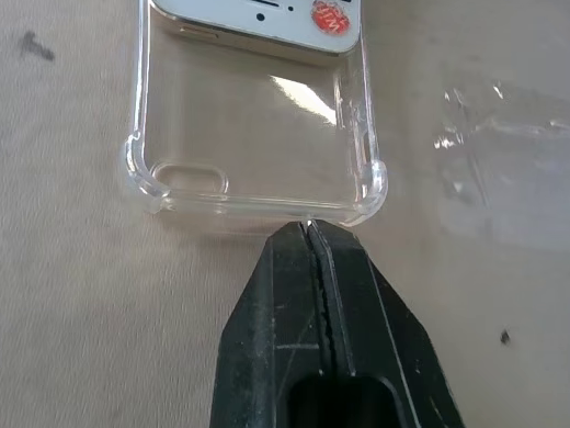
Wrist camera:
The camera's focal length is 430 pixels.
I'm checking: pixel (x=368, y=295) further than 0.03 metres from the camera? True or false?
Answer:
true
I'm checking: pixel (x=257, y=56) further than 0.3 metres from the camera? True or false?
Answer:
false
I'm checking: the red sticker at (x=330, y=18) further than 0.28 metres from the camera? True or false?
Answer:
false
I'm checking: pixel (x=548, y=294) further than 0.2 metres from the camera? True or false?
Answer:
false
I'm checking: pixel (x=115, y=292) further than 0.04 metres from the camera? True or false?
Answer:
true
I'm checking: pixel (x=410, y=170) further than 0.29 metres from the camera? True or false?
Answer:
false
